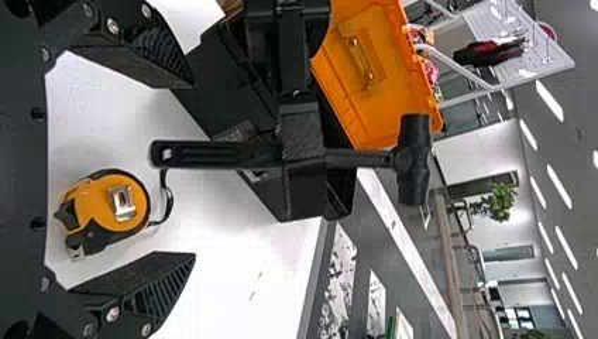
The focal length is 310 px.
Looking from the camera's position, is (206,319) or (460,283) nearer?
(206,319)

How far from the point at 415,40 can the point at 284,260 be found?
1190 millimetres

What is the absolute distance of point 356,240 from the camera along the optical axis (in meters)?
2.851

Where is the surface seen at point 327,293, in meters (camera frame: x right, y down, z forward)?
(0.170, 0.880, 2.154)

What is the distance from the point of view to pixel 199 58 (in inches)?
15.60

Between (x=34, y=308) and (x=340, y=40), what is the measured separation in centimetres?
55.7

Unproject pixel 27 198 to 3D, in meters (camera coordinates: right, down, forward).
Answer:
(-0.083, 0.009, 0.091)

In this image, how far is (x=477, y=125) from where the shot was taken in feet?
29.569

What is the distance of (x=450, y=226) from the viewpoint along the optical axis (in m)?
8.442

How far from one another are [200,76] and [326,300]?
199.9cm

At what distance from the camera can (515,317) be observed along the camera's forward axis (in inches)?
389.27

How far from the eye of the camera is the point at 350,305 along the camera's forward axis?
94.45 inches

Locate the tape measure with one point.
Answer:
(105, 204)

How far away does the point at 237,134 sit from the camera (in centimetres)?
46.9

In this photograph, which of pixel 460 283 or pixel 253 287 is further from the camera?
pixel 460 283

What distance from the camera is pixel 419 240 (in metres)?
5.187

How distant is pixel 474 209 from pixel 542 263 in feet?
10.745

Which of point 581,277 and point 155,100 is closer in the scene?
point 155,100
